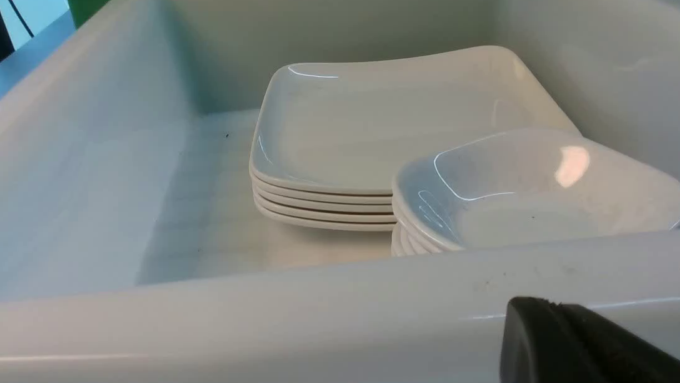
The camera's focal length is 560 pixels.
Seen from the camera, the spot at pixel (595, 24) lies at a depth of 41.2 centimeters.
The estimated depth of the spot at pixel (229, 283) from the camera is 15.2 centimeters.
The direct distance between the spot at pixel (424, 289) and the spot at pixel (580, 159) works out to 19.0 centimeters.
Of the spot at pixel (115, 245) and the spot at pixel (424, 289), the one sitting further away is the spot at pixel (115, 245).
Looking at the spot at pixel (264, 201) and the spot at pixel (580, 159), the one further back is the spot at pixel (264, 201).
